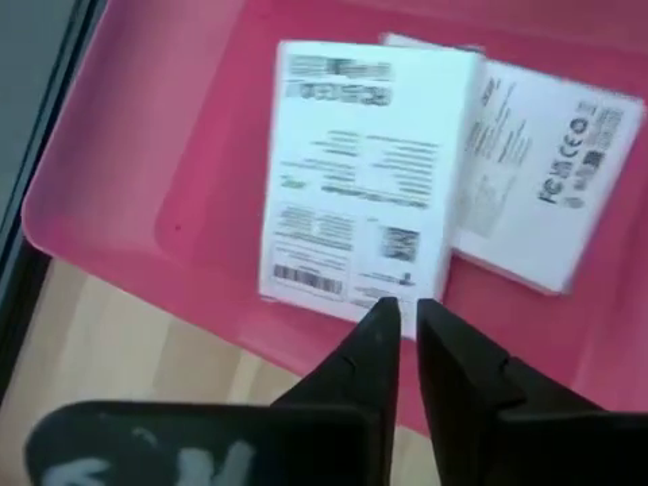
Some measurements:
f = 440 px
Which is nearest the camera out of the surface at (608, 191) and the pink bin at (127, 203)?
the surface at (608, 191)
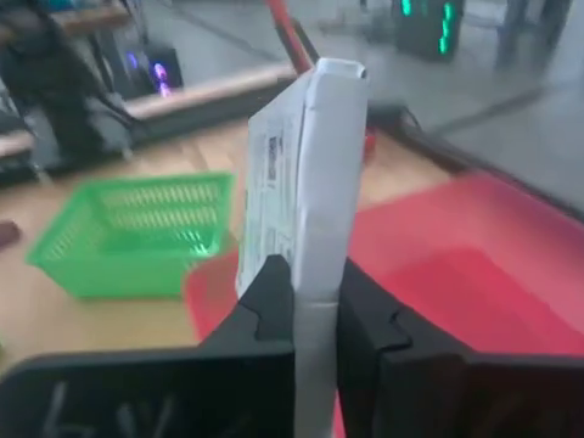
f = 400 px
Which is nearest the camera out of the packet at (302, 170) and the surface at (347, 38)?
the packet at (302, 170)
